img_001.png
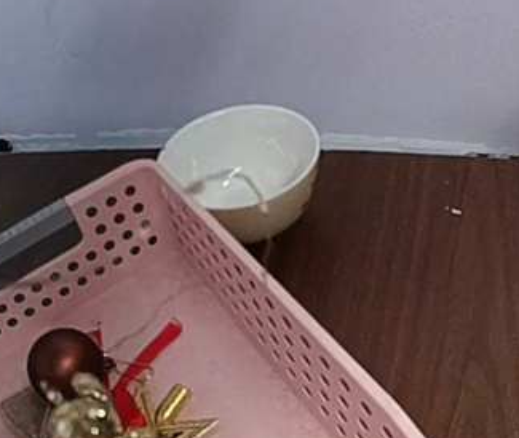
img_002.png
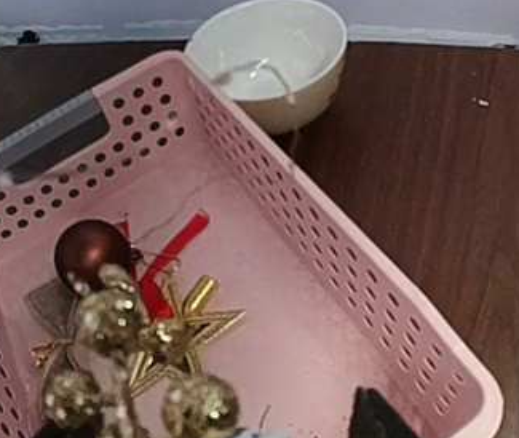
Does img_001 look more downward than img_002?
no
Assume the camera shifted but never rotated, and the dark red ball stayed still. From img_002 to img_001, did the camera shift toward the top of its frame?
yes
